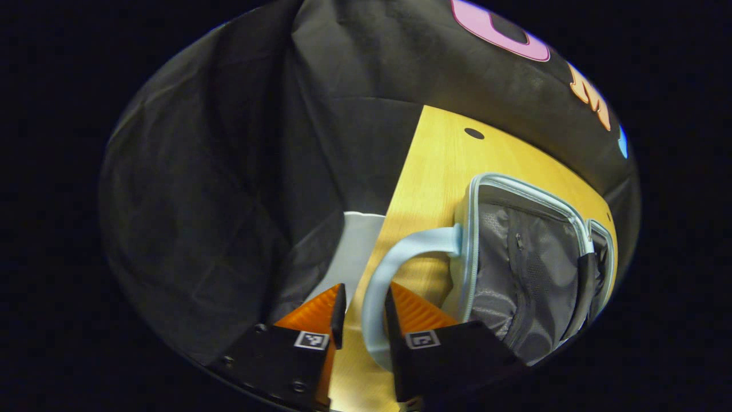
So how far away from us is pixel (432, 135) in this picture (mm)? The camera sees pixel (432, 135) at a depth of 347 millimetres.
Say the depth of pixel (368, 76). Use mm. Relative to the camera, pixel (368, 76) sits at a depth of 389 millimetres.
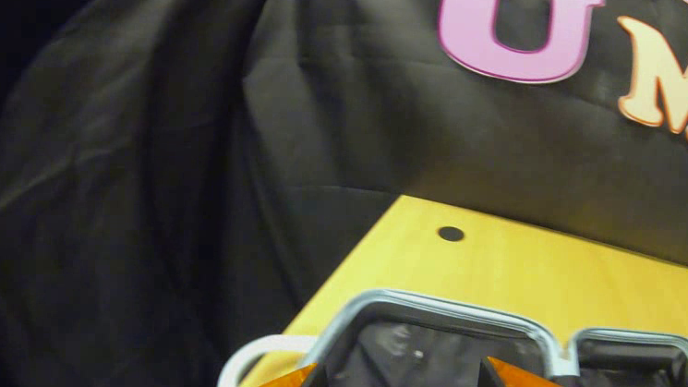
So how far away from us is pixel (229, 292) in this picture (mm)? The camera sees pixel (229, 292) at a depth of 693 millimetres.
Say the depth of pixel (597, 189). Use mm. Relative to the camera, pixel (597, 189) sits at a depth of 441 millimetres.
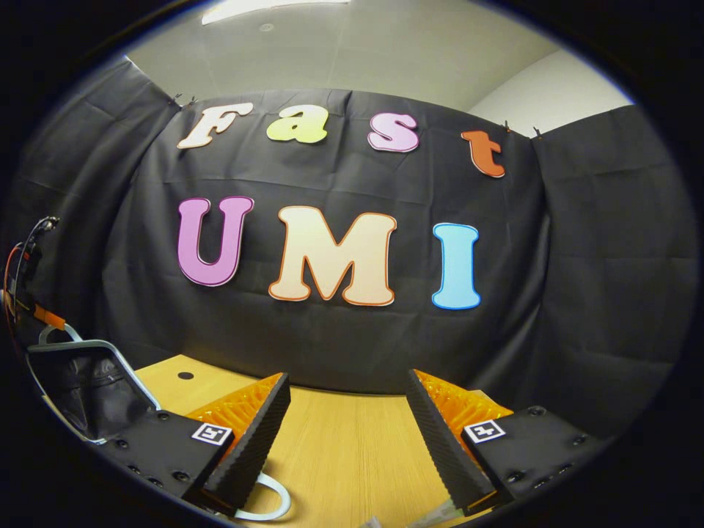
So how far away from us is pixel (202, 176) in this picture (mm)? The camera sees pixel (202, 176) at a depth of 667 millimetres.
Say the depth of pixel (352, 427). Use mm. Relative to the camera, pixel (352, 427) sits at a depth of 454 millimetres.
